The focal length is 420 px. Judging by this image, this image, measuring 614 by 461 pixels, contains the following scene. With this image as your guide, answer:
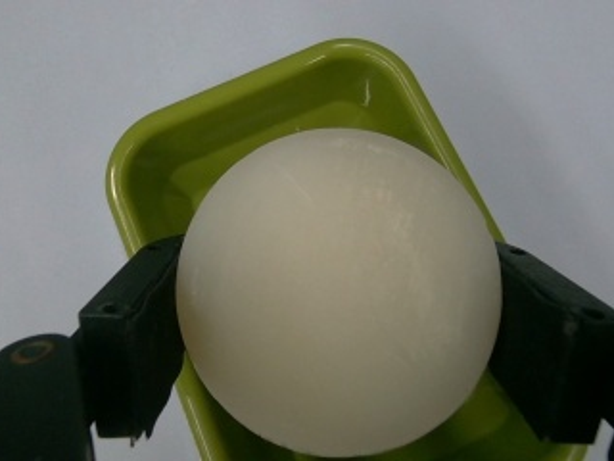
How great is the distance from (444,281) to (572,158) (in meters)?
0.113

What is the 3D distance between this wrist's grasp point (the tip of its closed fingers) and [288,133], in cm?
4.8

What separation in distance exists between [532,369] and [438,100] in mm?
109

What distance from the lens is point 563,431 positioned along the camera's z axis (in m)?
0.072

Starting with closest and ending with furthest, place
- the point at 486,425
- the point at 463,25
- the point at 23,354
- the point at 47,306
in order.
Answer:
1. the point at 23,354
2. the point at 486,425
3. the point at 47,306
4. the point at 463,25

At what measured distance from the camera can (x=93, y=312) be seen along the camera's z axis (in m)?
0.063

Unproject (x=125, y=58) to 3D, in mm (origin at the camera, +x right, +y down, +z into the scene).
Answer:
(-72, -68, 161)

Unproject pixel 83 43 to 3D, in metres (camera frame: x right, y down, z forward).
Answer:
(-0.090, -0.075, 0.163)

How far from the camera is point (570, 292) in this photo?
0.240ft

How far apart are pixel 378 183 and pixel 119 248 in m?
0.110

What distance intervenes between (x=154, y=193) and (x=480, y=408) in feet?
0.371

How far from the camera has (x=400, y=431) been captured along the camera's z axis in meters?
0.070

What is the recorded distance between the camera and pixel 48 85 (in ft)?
0.521

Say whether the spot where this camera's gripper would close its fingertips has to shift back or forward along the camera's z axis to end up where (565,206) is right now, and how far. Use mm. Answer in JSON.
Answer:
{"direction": "forward", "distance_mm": 36}

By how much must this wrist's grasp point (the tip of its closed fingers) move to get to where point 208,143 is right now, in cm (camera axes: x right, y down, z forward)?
(-3.4, -3.3, 1.4)

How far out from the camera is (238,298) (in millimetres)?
70

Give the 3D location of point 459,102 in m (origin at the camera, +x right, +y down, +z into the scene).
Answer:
(0.056, -0.047, 0.156)

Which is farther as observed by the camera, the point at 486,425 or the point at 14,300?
the point at 14,300

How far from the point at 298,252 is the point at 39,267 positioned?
0.121 m

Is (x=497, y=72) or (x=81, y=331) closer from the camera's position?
(x=81, y=331)

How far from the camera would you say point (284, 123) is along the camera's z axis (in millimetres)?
135

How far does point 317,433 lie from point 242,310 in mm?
24

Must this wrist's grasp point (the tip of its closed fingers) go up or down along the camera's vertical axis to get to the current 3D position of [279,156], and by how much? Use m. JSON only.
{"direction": "up", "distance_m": 0.019}

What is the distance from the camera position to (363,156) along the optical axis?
0.071 m

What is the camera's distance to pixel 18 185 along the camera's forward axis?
15.0 cm

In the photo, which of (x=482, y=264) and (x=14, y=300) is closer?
(x=482, y=264)

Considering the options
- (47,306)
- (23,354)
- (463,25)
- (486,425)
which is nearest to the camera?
(23,354)
